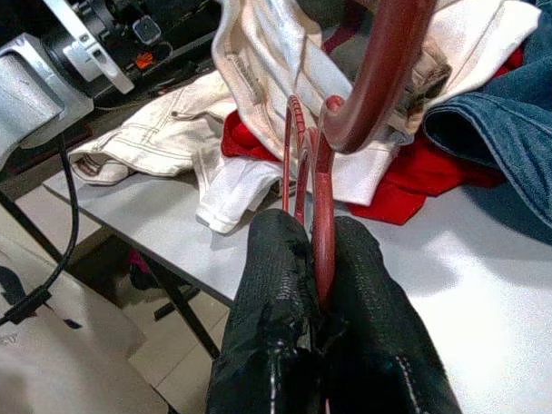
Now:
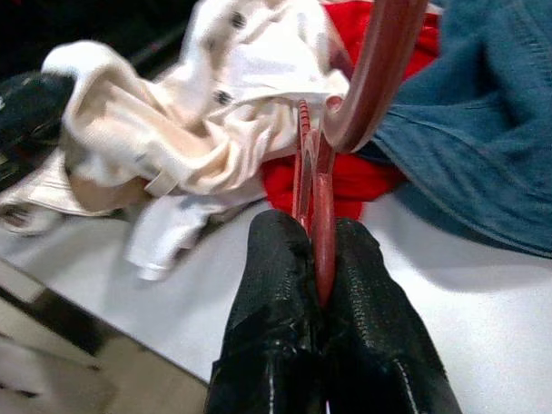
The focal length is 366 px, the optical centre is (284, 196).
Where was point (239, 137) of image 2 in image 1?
hidden
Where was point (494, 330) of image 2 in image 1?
out of view
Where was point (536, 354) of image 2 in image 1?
out of view
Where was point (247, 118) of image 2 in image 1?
hidden
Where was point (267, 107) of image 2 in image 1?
hidden
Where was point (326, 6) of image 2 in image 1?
hidden
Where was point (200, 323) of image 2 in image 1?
hidden
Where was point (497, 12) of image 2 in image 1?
out of view
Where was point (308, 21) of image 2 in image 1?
hidden
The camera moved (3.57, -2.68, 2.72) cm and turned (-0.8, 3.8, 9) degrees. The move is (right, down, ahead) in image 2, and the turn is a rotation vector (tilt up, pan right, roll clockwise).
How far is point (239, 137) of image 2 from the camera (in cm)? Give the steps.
Match in image 1: hidden, so can't triangulate
Depth ≈ 27.4 cm
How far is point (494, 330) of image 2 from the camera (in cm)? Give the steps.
Match in image 1: out of view, so can't triangulate
Depth ≈ 17.5 cm
